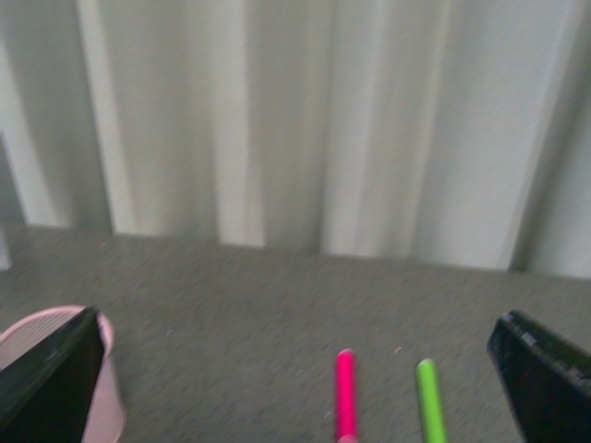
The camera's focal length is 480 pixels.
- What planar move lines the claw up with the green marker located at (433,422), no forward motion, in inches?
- Right: 5.7 inches, down: 10.8 inches
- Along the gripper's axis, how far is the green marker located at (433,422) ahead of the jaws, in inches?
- 7.1 inches
